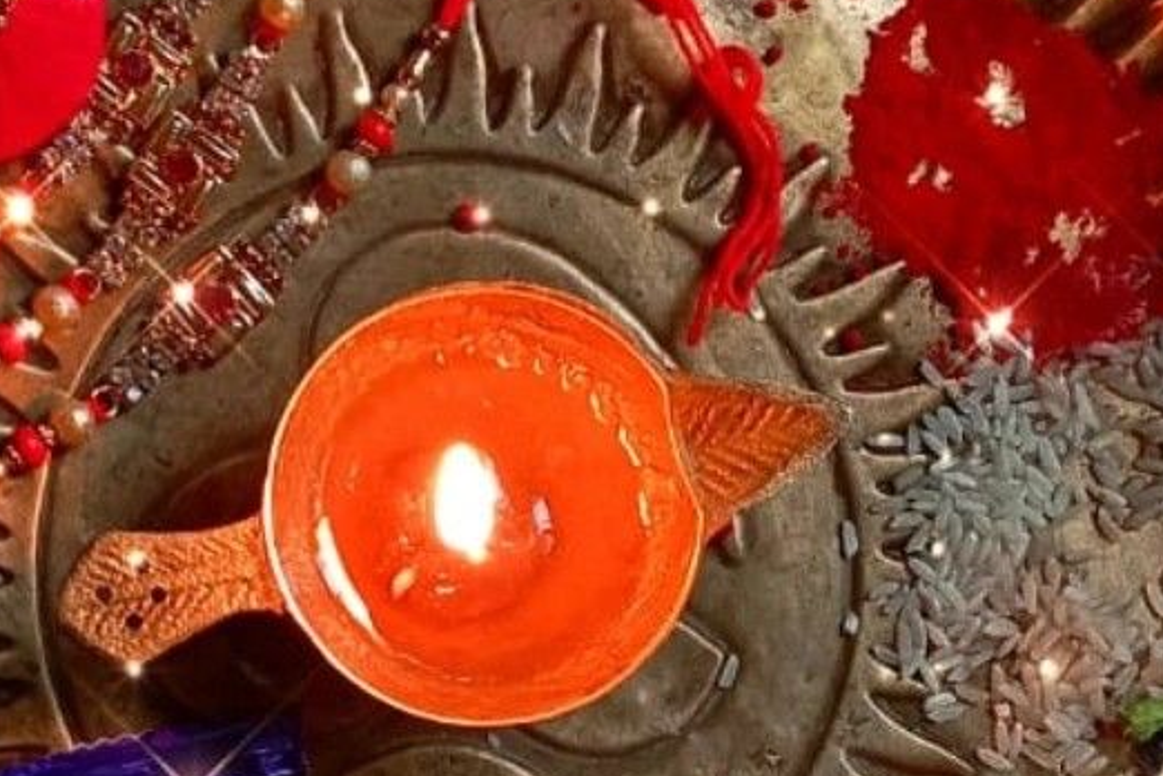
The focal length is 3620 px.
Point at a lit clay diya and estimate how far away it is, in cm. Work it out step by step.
Pixel: (468, 509)
Endpoints: (63, 612), (834, 418)
Span in pixels = sqrt((834 - 63)^2 + (612 - 418)^2) = 795 px
True span: about 10.0 cm
Distance from the camera = focal length * true span / span in pixels = 3620 * 10.0 / 795 = 45.5 cm
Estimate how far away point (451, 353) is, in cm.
46.0
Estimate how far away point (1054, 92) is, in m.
0.487
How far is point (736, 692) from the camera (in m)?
0.477
